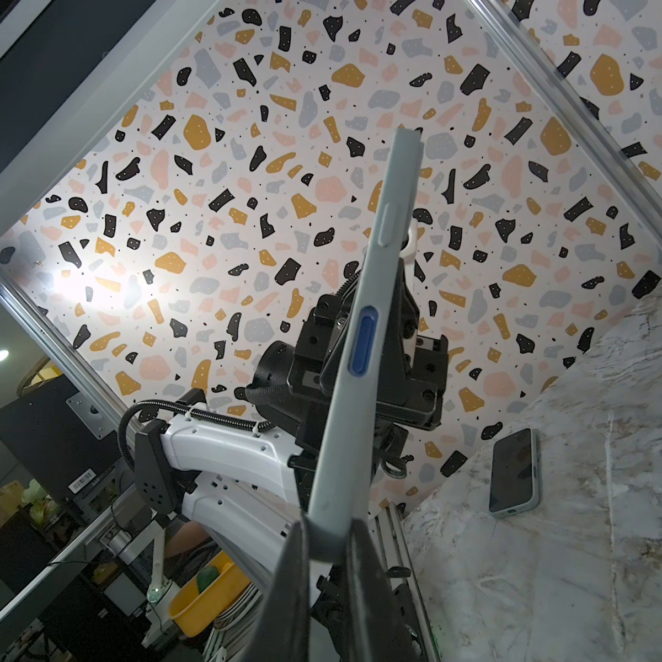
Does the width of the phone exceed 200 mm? No
